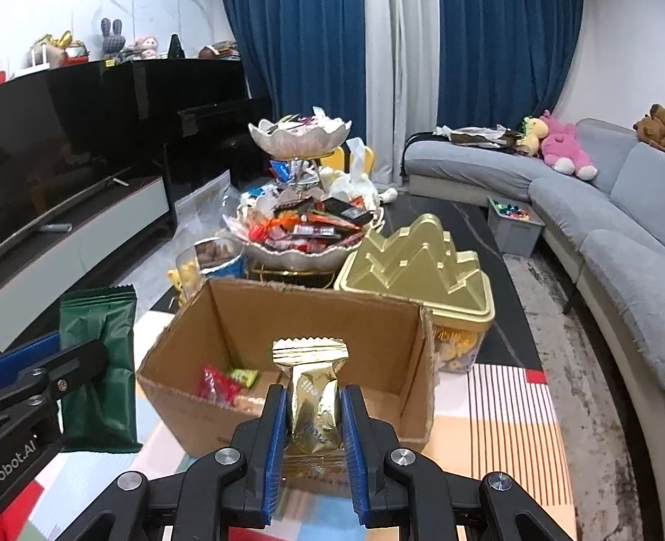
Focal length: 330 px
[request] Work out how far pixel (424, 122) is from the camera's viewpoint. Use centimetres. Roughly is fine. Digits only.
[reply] 237
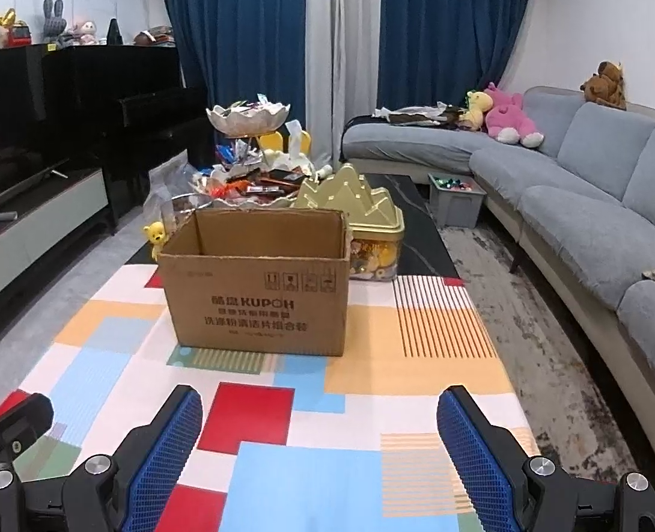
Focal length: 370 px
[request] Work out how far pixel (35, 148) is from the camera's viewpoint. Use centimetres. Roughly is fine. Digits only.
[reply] 140
